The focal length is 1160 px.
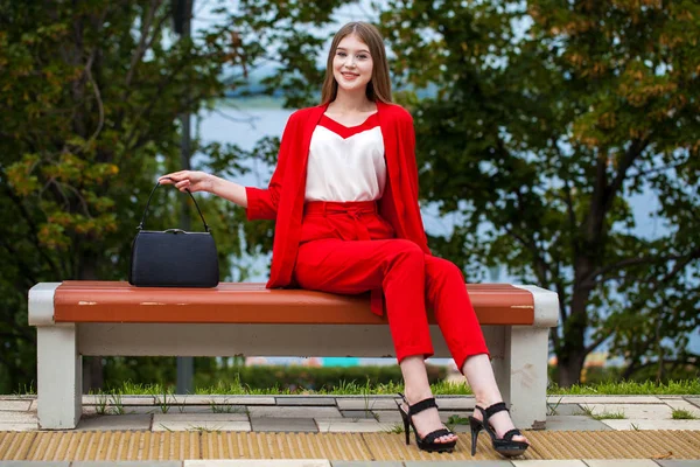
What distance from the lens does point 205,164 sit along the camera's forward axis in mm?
12055

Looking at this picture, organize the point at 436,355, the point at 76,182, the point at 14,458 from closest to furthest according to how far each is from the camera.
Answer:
the point at 14,458 < the point at 436,355 < the point at 76,182

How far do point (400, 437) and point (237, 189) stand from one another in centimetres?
123

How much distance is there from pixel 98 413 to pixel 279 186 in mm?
1191

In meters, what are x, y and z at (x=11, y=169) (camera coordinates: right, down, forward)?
(-2.84, -0.53, 9.72)

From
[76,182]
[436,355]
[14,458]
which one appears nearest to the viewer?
[14,458]

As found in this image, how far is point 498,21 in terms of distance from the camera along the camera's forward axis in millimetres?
11023

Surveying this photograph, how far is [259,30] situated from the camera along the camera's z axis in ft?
37.9

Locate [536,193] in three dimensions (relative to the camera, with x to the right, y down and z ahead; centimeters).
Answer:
(184, -40, 1144)

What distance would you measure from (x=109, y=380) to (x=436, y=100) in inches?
193

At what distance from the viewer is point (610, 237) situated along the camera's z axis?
11859mm

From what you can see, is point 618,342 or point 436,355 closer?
point 436,355

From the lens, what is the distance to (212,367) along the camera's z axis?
17.4 m

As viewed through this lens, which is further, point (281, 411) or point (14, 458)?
point (281, 411)

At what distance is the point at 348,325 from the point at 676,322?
7503 mm

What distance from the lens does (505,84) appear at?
1087 centimetres

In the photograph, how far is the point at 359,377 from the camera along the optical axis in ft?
65.9

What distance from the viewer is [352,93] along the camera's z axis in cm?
480

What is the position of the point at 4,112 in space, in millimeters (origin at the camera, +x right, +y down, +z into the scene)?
(-3144, -1098, 10531)

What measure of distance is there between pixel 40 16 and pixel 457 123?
12.9 feet

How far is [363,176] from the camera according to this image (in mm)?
4664

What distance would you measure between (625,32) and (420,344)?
674cm

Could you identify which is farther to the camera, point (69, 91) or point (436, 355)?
point (69, 91)
